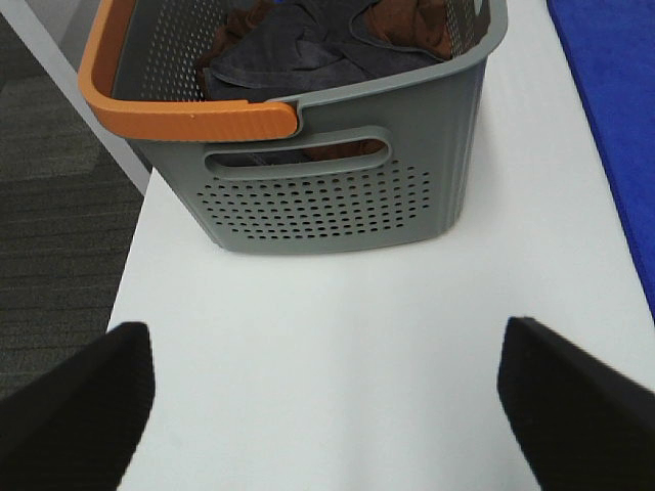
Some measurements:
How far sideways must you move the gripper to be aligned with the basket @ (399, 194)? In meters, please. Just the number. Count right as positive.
0.057
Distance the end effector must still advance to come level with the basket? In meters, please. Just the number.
0.247
